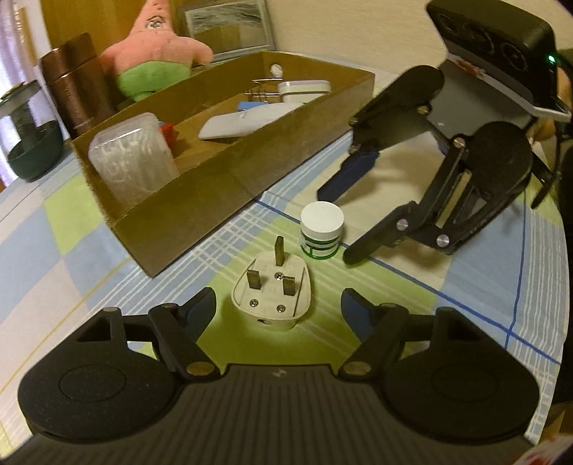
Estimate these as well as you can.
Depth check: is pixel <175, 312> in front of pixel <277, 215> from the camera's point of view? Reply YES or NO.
YES
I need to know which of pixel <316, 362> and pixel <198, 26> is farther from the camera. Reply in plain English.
Pixel <198, 26> is deeper.
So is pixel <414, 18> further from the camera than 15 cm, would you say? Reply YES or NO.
YES
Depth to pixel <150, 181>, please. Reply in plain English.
Roughly 19.1 cm.
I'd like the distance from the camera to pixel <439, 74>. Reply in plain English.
Estimated at 14.0 cm.
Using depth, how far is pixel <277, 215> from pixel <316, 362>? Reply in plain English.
approx 12.4 cm
